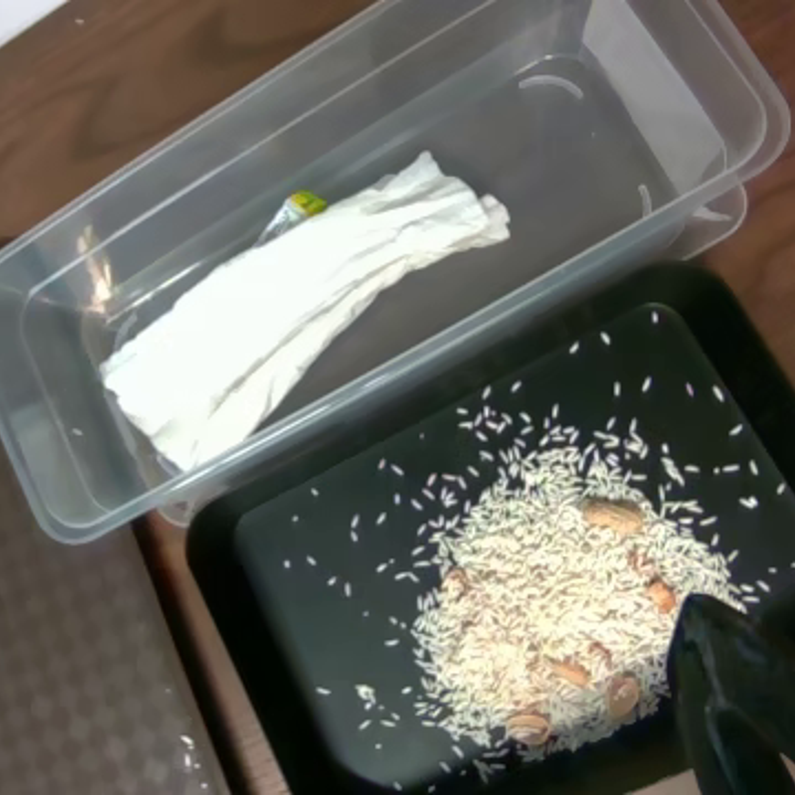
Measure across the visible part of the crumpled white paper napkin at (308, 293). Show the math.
True span ≈ 19.7 cm
Endpoints: (134, 428), (458, 179)
Span in the image = √((458 − 134)² + (428 − 179)²) = 409 px
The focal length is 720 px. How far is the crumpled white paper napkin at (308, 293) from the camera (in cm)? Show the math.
Distance from the camera = focal length × true span ÷ span in the image = 720 × 19.7 ÷ 409 = 34.7 cm
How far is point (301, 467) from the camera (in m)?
0.367
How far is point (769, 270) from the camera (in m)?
0.327
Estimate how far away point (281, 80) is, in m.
0.296
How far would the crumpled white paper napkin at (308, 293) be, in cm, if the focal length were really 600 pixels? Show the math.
Distance from the camera = focal length × true span ÷ span in the image = 600 × 19.7 ÷ 409 = 28.9 cm
